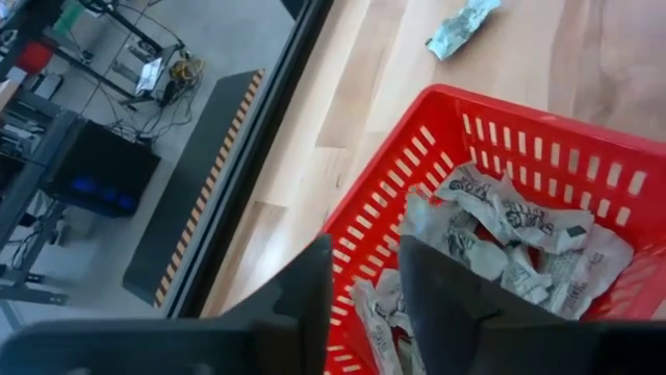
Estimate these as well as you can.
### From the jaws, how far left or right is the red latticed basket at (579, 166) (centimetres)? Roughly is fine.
Something like 9 cm right.

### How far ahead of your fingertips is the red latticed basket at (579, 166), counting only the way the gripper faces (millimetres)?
Around 31 mm to go.

